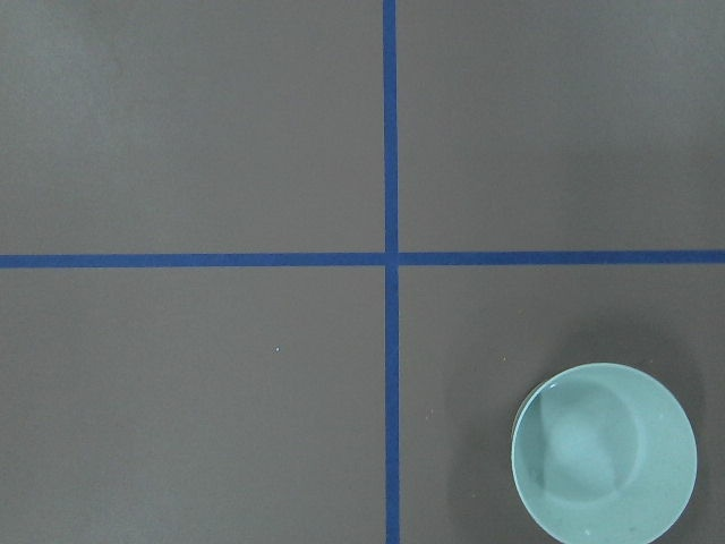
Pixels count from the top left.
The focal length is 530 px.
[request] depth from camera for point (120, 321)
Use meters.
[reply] Close to 0.400 meters.
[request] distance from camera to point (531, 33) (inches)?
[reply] Point (531, 33) sits about 16.4 inches away.
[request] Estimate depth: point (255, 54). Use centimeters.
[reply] Approximately 41.6 centimeters.
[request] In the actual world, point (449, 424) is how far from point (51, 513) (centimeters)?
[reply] I get 30.3 centimeters.
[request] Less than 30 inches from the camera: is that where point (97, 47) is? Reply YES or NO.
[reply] YES
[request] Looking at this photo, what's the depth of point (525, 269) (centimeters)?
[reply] Maybe 40.0 centimeters.
